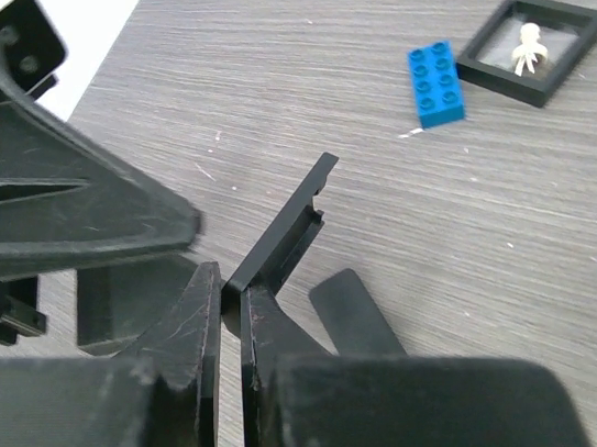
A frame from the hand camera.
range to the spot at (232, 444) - 4.7 in
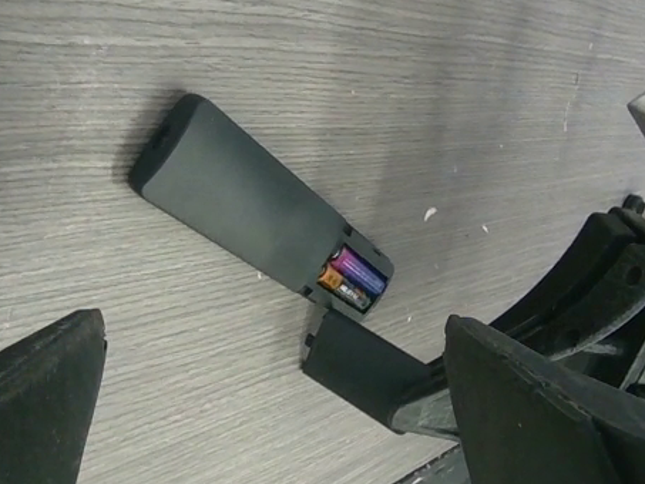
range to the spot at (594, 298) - 9.4 in
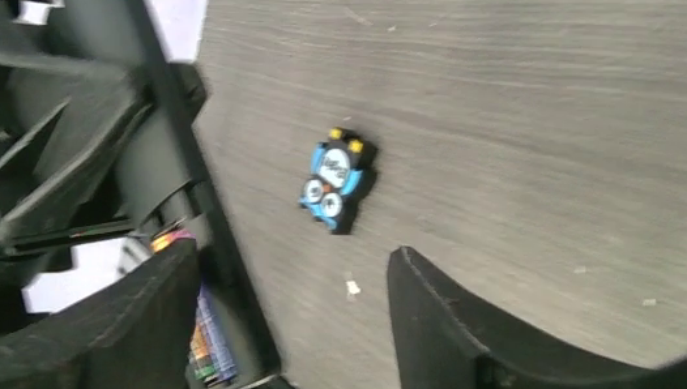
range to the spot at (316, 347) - 17.3 in
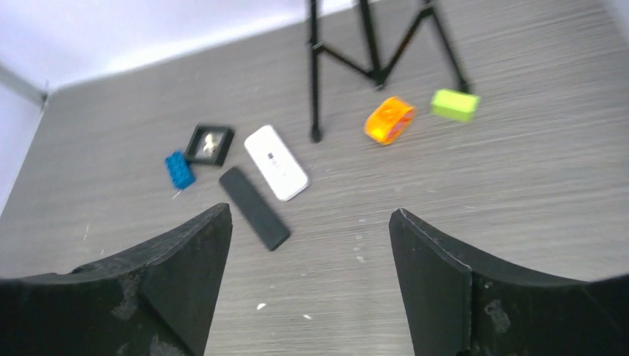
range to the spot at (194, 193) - 20.5 in
